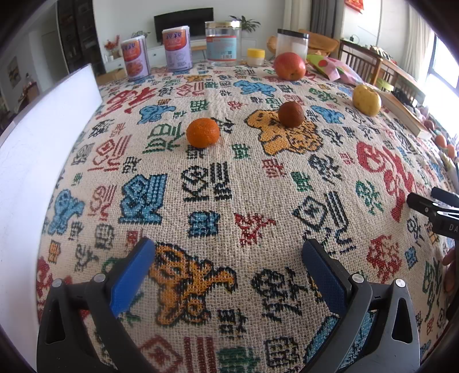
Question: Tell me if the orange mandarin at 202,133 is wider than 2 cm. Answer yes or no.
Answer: yes

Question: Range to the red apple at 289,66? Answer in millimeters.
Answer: 269 mm

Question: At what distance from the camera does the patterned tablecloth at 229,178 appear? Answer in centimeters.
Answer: 14.7 cm

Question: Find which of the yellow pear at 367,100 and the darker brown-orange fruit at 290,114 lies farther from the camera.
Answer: the yellow pear

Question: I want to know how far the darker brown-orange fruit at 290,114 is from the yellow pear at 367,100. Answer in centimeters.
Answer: 20.8 cm

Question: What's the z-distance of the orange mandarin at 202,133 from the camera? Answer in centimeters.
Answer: 15.4 cm

